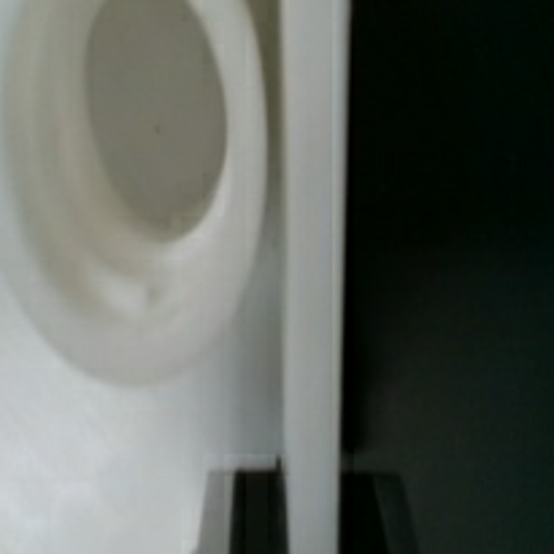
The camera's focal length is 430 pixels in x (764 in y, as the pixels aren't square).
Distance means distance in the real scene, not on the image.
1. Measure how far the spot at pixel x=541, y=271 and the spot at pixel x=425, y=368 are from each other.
2.6 cm
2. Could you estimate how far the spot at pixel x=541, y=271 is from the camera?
9.0 cm
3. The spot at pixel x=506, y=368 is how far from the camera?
9.4 cm
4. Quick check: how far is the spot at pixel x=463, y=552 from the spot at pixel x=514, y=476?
1.6 cm
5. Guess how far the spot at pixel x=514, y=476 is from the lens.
9.9 cm
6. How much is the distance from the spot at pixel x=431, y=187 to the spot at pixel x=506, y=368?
3.0 cm
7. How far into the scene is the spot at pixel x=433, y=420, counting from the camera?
9.6 cm
